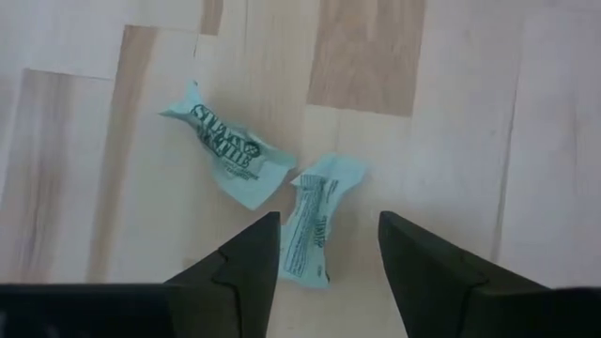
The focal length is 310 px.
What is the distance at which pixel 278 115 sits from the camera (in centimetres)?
13.6

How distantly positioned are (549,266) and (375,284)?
76mm

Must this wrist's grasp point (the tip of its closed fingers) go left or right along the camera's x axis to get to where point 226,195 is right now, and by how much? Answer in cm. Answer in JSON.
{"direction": "left", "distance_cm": 4.4}

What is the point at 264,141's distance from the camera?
0.135 metres

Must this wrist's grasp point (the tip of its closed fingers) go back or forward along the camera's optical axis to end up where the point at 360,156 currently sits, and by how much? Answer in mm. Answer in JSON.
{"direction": "forward", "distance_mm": 26}

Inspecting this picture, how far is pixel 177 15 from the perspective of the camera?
139 mm

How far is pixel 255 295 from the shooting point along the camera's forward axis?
7.0 centimetres

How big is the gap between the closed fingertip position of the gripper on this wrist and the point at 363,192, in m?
0.031

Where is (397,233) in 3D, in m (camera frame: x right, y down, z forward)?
(0.028, 0.018, 0.087)

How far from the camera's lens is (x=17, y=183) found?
5.40 inches

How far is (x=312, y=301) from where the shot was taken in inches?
5.24

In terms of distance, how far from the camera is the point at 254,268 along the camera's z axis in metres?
0.068

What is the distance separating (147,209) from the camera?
0.446 feet

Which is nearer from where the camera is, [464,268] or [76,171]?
[464,268]

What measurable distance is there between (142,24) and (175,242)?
10.1cm

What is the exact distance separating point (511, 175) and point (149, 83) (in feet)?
0.548

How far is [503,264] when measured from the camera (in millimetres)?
132

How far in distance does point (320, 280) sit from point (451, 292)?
0.076m

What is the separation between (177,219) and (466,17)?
158 mm

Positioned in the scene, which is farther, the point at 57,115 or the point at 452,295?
the point at 57,115

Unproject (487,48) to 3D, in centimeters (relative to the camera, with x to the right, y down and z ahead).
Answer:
(8.4, -5.5, 13.6)

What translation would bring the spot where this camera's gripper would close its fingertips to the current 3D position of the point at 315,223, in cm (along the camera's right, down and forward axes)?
(-0.5, 0.4, 2.0)

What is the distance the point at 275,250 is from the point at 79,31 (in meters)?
0.138

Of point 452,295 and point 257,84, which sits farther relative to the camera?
point 257,84

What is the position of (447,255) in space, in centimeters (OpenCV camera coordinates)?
(3.4, 2.0, 7.1)
